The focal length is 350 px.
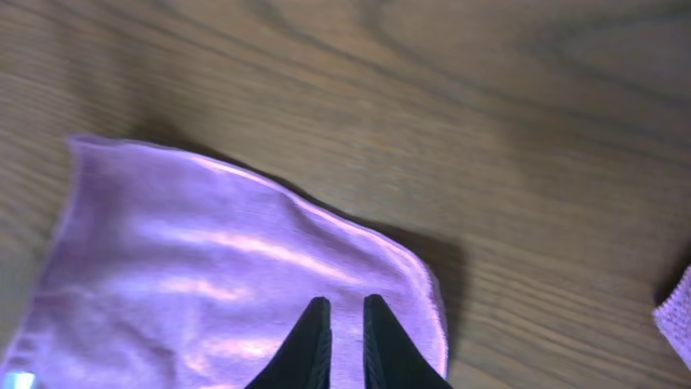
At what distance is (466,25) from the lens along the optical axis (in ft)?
0.68

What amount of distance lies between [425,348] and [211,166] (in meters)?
0.18

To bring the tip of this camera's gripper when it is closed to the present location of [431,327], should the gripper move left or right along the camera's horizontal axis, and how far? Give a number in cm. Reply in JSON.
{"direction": "right", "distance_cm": 5.4}

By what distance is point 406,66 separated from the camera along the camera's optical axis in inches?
8.51

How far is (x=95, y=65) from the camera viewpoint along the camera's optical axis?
0.896 ft

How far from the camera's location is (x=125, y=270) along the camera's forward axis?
0.868 feet

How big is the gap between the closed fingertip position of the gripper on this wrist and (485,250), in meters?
0.14

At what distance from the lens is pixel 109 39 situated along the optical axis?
10.63 inches

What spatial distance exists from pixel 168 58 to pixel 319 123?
0.420ft

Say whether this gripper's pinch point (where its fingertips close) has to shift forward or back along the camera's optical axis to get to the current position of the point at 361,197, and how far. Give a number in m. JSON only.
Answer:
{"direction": "forward", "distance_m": 0.128}

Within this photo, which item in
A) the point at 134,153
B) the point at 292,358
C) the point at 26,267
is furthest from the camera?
the point at 26,267

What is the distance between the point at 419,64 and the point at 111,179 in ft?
0.79

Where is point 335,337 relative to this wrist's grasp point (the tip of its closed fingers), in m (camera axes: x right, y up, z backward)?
(-0.004, -0.058, -0.130)

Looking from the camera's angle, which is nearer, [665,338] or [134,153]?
[665,338]

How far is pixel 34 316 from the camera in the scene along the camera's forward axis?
28.8 centimetres

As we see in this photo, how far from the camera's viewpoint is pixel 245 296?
0.788 feet

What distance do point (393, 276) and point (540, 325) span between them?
87 millimetres

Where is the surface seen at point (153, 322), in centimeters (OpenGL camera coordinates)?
(-14.0, -9.6, -25.9)

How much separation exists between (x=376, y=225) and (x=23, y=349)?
0.32 metres

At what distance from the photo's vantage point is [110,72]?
0.27 meters

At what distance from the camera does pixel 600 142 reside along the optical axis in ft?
0.63

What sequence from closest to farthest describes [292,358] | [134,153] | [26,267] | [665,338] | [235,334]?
[292,358] → [665,338] → [235,334] → [134,153] → [26,267]

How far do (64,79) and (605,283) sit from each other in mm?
406

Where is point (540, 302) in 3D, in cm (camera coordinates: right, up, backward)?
(11.3, -6.2, -19.8)

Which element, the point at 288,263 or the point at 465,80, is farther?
the point at 288,263

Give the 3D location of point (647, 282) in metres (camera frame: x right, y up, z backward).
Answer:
(0.163, -0.048, -0.186)

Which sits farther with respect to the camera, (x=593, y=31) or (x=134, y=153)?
(x=134, y=153)
